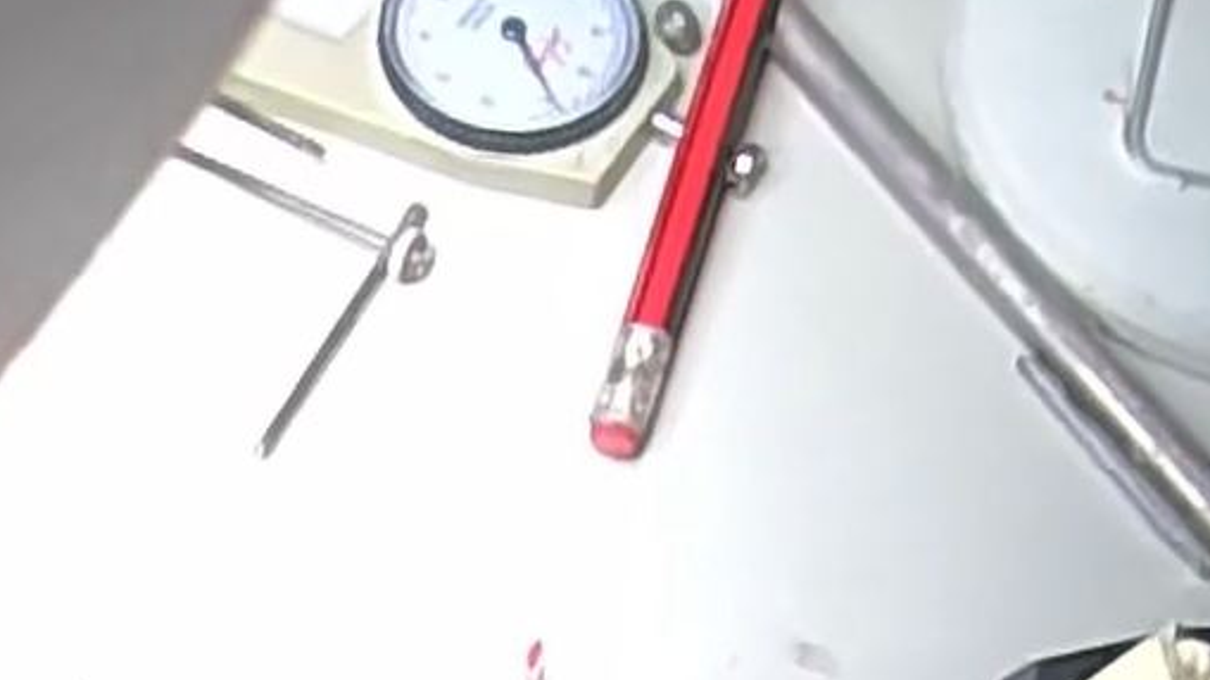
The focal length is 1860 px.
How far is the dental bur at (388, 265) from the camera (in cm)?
25.5
